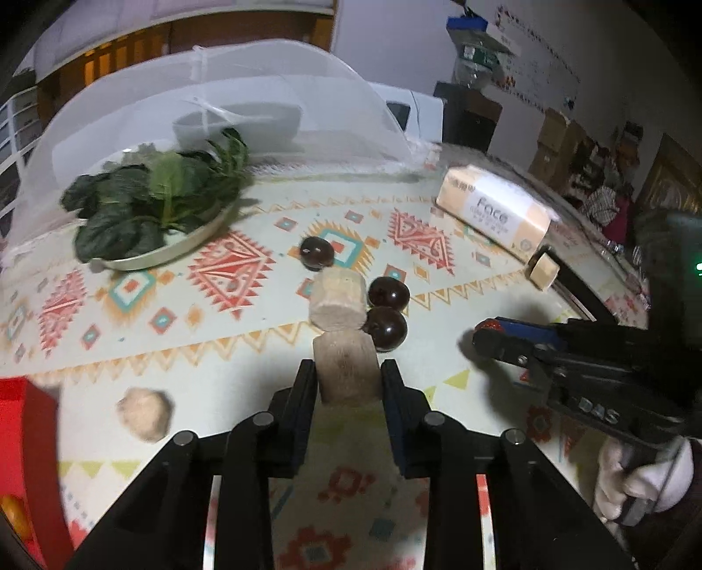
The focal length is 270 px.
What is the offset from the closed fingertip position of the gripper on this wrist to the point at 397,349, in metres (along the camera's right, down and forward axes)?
(0.032, -0.001, 0.041)

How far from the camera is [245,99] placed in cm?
30.4

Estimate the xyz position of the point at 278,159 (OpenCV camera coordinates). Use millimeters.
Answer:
(-88, -171, 297)

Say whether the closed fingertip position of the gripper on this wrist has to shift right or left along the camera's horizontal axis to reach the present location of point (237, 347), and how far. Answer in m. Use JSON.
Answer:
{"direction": "left", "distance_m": 0.068}

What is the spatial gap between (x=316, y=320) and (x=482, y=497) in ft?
0.48

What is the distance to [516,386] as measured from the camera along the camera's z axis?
161mm

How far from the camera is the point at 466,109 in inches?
41.28

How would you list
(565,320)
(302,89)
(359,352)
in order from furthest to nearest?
(302,89) → (565,320) → (359,352)

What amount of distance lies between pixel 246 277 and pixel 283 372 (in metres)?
0.08

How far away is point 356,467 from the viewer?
119mm

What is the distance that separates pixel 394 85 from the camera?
109.1 centimetres

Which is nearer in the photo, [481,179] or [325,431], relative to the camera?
[325,431]

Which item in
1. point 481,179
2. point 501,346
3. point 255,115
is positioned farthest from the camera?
point 255,115

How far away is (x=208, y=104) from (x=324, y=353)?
0.44 meters

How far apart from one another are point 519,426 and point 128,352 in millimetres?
268

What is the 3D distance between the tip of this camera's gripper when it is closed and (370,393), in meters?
0.02

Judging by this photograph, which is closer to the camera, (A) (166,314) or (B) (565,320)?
(A) (166,314)

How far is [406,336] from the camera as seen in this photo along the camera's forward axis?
180 millimetres

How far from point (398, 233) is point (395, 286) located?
0.339ft

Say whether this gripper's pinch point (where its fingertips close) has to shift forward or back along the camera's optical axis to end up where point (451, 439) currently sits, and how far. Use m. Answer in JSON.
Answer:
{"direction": "back", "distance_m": 0.064}

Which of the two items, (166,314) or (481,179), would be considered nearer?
(166,314)

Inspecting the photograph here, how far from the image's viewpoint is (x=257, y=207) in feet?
0.86

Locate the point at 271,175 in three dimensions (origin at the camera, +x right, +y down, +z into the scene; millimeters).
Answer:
(-96, -151, 302)

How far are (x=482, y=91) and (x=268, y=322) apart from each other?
1.83 metres

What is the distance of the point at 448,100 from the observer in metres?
1.12

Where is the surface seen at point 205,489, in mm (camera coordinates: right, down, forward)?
(-44, 59, 58)

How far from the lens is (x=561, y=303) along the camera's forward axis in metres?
0.23
